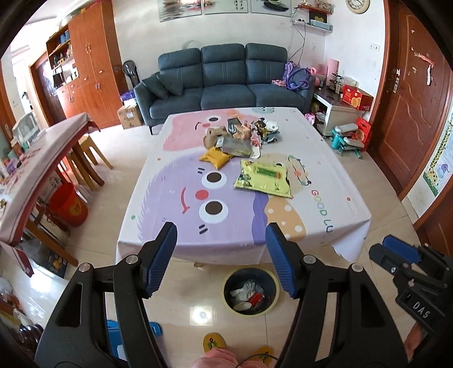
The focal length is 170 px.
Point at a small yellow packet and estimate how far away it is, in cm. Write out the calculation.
Location: (215, 158)
Edge pixels: (205, 152), (226, 163)
Apparent size = sqrt((226 - 205)^2 + (163 - 152)^2) = 24 px
Real size ≈ 8.0 cm
Distance = focal length * real size / apparent size = 170 * 8.0 / 24 = 56.7 cm
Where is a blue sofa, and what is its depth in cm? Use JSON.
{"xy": [224, 76], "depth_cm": 217.6}
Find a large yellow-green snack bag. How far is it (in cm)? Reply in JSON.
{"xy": [265, 176], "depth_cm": 46.6}
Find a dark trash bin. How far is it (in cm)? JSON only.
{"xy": [250, 291], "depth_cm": 80.3}
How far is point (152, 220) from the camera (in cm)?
42.3
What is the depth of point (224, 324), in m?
0.719
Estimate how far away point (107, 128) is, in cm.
262.9
